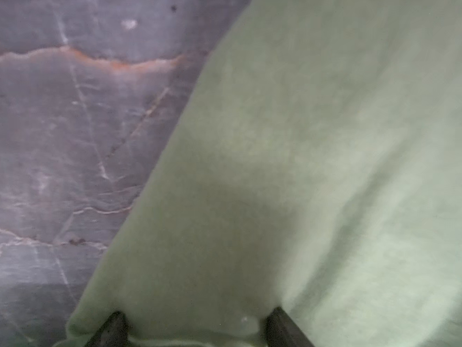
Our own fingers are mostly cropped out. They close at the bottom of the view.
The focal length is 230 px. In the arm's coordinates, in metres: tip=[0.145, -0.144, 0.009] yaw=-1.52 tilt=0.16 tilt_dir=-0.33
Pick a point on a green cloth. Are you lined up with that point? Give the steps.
Green cloth: pixel (329, 156)
Where the gripper would land: (195, 329)
Gap right in the picture: about 0.041 m
Gap up in the picture: about 0.066 m
Picture right, in the arm's axes = (cos(yaw), sin(yaw)) = (cos(-1.52), sin(-1.52)) = (0.051, -0.999)
Picture up, in the arm's axes = (-sin(yaw), cos(yaw)) = (0.999, 0.051)
Move = gap right * picture right + gap up * picture up = 0.041 * (0.051, -0.999) + 0.066 * (0.999, 0.051) = (0.068, -0.038) m
New position = tip + move = (0.145, -0.144) + (0.068, -0.038) = (0.213, -0.182) m
Length of the move = sqrt(0.068^2 + (-0.038)^2) = 0.078 m
Lined up (within 0.02 m)? 0.078 >= 0.02, so no
